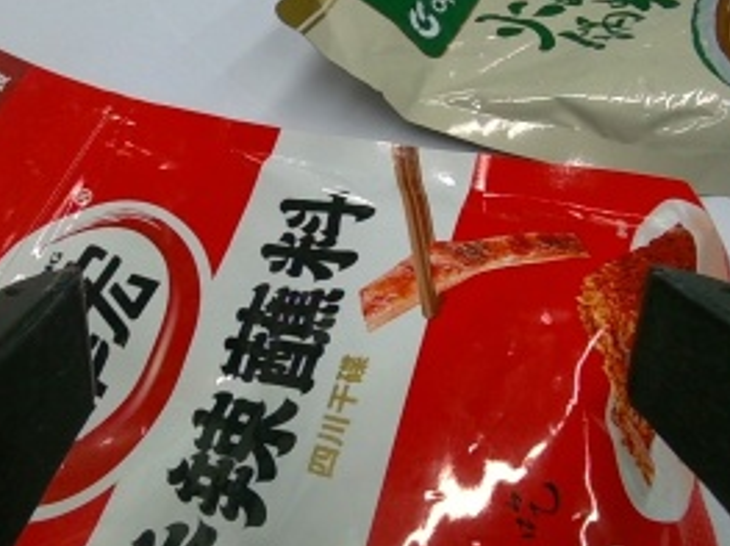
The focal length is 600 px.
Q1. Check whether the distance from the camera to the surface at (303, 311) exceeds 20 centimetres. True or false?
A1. False

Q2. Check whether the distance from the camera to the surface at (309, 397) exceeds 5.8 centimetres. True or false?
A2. True

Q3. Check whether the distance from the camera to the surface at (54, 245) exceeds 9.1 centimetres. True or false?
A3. True

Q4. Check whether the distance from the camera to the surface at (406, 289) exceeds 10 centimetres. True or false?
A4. True

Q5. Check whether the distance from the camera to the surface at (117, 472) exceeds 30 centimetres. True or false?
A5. False

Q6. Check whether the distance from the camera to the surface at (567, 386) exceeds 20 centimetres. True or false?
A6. False

